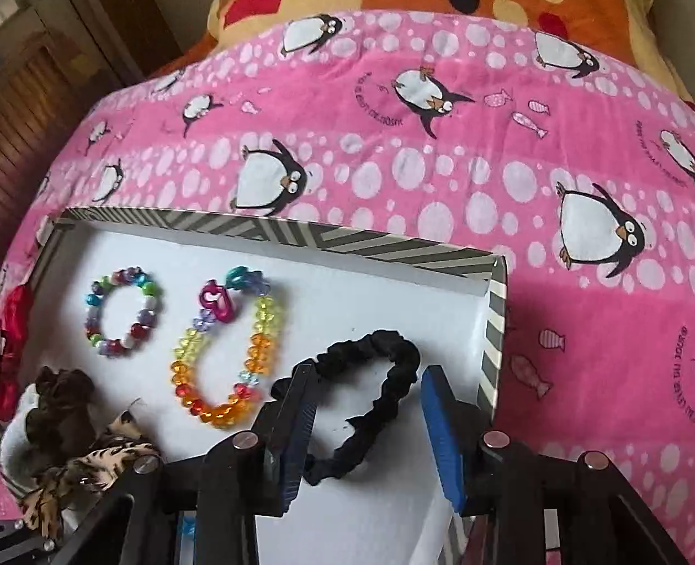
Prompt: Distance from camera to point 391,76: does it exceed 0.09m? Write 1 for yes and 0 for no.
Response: 1

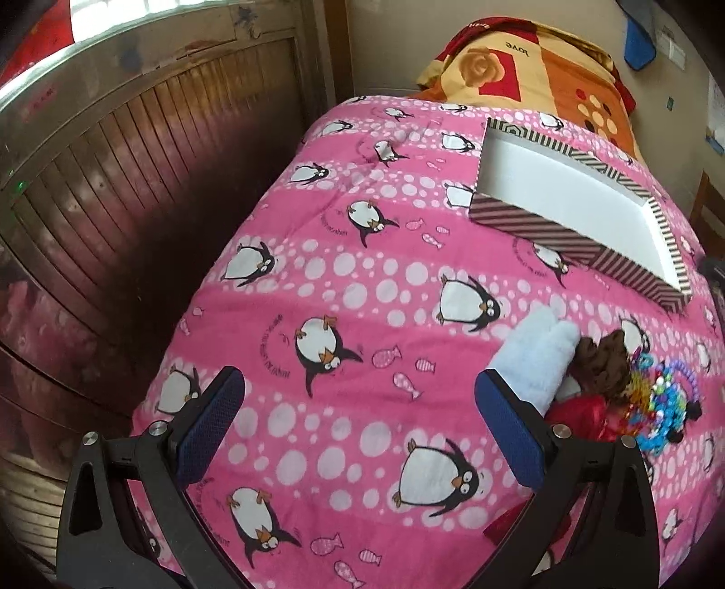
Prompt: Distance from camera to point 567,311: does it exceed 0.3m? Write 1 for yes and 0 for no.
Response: 0

